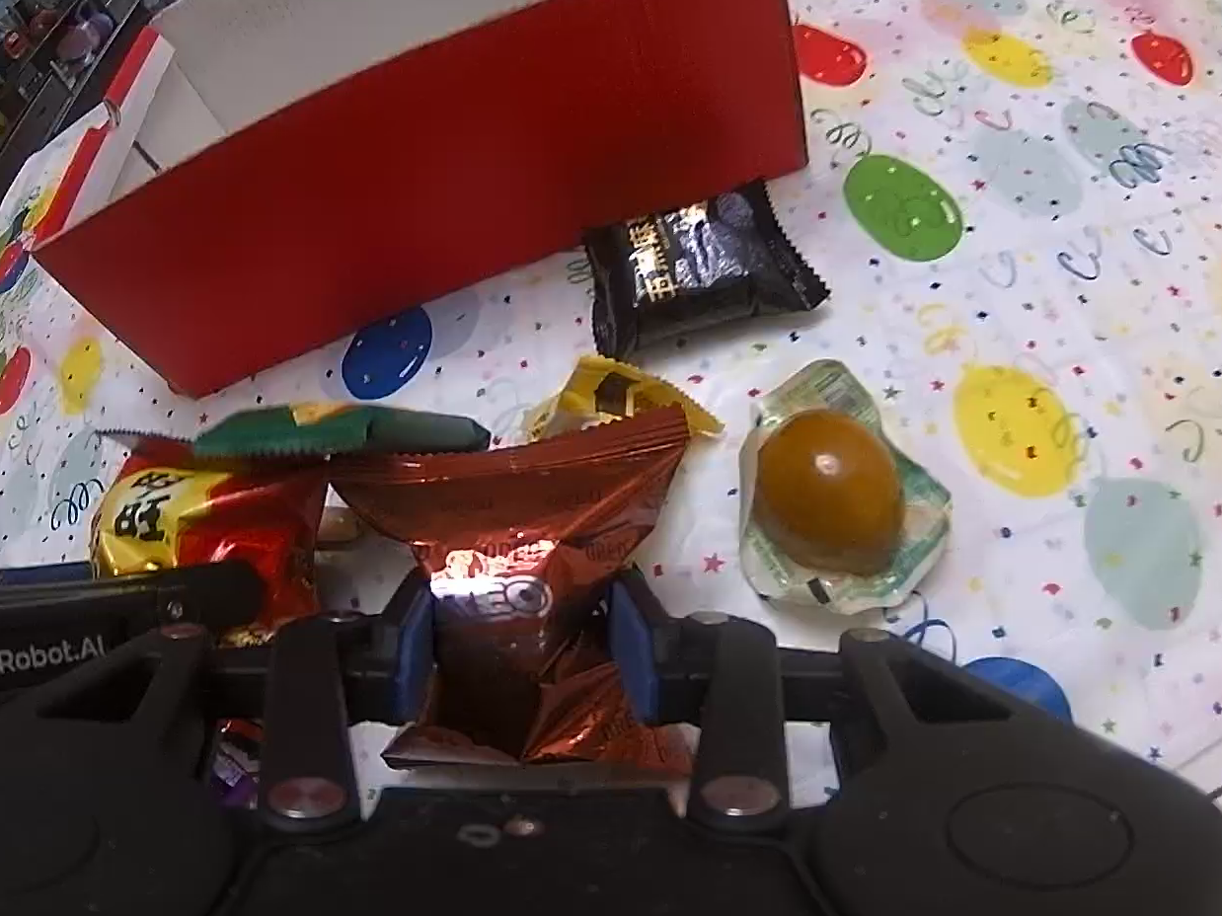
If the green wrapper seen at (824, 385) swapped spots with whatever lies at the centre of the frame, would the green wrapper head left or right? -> Left
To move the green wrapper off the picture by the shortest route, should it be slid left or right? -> Right
